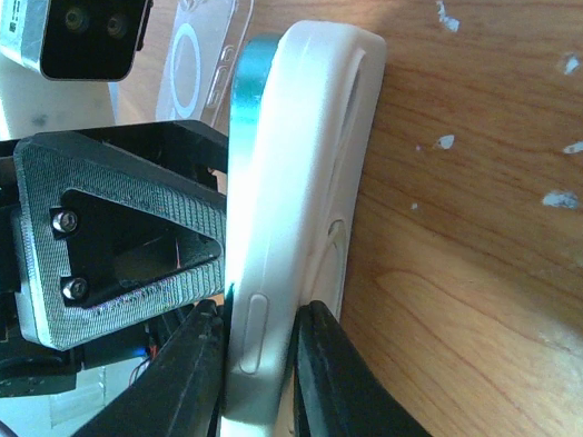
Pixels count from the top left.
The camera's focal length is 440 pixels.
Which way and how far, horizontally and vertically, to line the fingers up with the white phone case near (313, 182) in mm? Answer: right by 9mm, up by 34mm
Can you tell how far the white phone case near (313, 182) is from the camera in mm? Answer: 80mm
